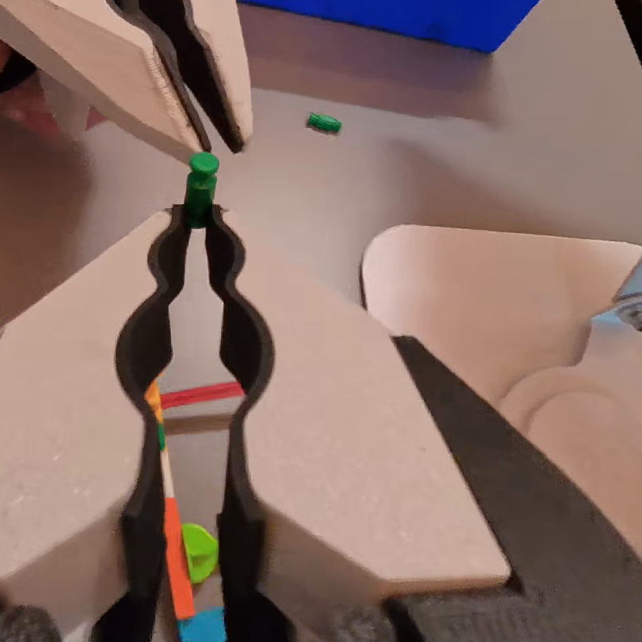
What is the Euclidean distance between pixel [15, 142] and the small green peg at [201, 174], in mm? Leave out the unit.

198

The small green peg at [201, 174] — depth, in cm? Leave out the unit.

12.9

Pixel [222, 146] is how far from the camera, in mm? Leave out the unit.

312

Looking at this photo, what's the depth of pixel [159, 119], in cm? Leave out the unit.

13.4

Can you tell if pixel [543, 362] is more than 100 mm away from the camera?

yes

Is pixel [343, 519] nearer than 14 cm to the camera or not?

yes

